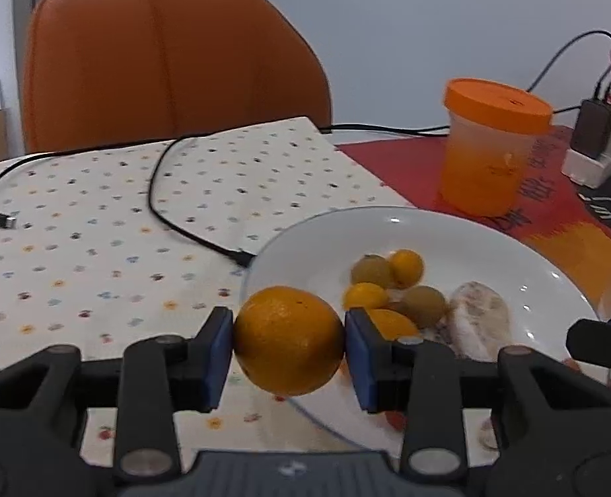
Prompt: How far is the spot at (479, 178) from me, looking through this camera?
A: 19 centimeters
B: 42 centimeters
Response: B

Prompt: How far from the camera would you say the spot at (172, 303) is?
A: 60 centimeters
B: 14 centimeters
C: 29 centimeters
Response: C

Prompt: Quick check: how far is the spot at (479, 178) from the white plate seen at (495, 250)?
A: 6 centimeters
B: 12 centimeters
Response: B

